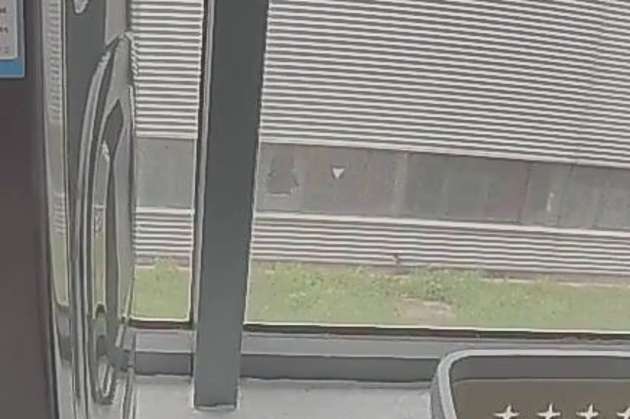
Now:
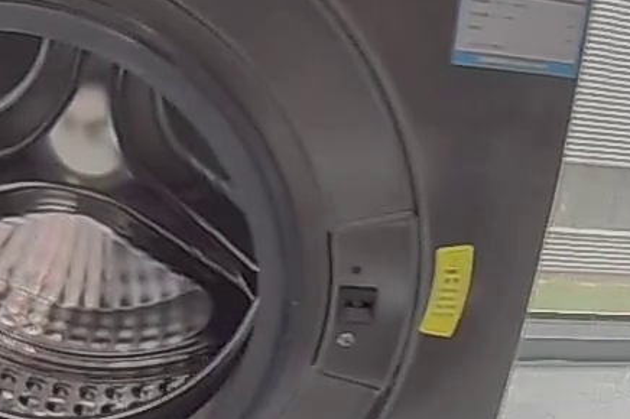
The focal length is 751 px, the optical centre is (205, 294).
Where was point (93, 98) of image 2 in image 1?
out of view
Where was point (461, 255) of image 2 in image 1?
out of view
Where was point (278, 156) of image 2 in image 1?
out of view
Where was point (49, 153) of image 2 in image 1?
out of view
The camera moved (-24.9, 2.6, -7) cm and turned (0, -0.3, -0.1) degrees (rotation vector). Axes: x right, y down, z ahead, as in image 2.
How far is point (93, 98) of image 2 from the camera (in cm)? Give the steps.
Same point in image 1: out of view, so can't triangulate
Estimated depth ≈ 62.0 cm
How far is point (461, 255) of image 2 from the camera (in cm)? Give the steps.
Same point in image 1: out of view, so can't triangulate
Estimated depth ≈ 38.5 cm
